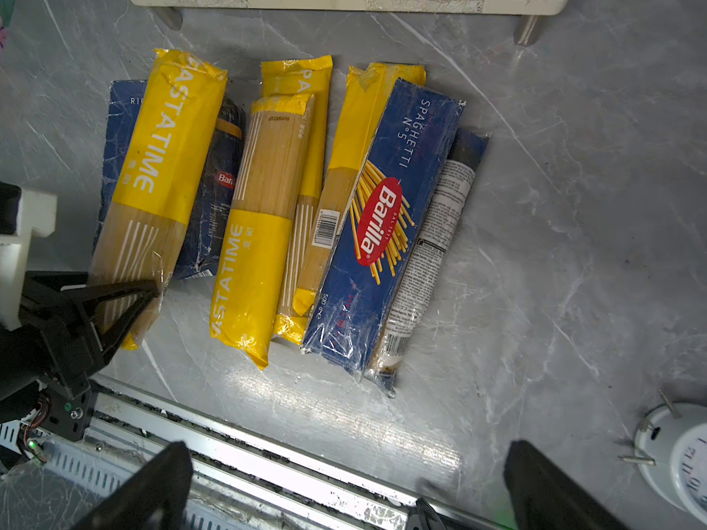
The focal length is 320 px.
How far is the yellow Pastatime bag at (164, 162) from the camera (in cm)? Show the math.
Actual size ≈ 20.7 cm
Opposite edges: (127, 281), (197, 58)
Size in the image = √((197 - 127)² + (281 - 58)²) = 234 px
Distance from the camera = focal length × actual size / size in the image = 320 × 20.7 / 234 = 28.3 cm
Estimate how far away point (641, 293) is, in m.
0.315
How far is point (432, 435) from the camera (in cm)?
34.0
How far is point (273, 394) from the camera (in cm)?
37.6
